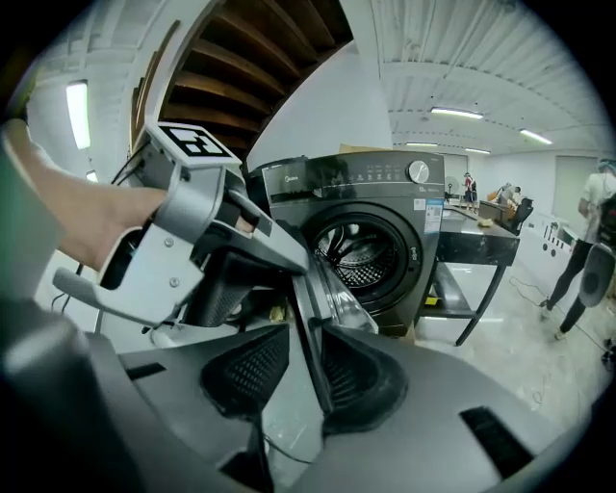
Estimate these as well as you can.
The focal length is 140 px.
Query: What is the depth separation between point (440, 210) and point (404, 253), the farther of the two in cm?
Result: 9.5 cm
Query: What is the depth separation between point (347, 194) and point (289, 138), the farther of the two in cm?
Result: 102.6 cm
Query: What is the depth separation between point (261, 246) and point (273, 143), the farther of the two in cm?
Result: 139.1 cm
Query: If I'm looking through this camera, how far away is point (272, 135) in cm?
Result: 144.5 cm
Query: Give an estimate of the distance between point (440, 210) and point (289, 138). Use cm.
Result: 173.0 cm
